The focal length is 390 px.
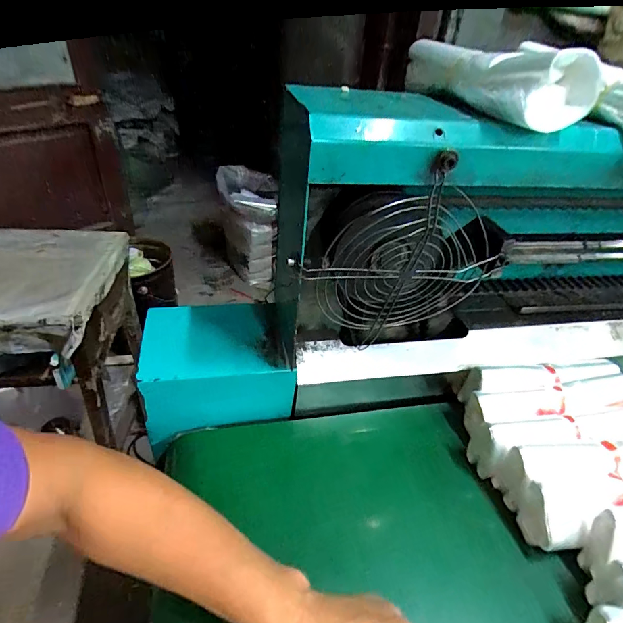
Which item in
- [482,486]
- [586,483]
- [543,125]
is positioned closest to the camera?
[543,125]

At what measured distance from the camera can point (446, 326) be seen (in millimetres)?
539

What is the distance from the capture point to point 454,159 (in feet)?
0.96

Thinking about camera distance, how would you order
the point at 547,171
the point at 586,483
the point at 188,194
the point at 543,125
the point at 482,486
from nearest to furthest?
the point at 543,125 < the point at 547,171 < the point at 586,483 < the point at 482,486 < the point at 188,194

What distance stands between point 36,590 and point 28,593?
0.048 ft

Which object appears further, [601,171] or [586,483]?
[586,483]

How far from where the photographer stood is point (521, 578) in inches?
14.67

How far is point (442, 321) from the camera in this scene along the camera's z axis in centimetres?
53.2

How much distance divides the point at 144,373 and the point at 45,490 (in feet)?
0.51

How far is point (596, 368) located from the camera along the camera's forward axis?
505 millimetres

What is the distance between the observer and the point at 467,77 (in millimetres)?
346

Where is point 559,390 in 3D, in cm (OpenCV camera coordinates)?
(29.6, 9.5, 46.9)

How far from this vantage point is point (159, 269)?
1265mm

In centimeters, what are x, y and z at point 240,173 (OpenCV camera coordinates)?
(-31.3, -60.6, 172.9)

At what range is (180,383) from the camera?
0.41 m

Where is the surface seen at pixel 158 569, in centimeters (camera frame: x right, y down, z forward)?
(-10.7, 18.1, 27.6)

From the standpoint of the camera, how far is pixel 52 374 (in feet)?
2.69

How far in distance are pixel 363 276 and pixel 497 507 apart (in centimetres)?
29.2

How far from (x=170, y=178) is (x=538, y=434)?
7.097ft

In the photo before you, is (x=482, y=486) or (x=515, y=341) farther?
(x=515, y=341)

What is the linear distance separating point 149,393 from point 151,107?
250.4cm

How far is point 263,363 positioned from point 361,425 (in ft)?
0.47

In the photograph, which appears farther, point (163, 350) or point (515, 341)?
point (515, 341)
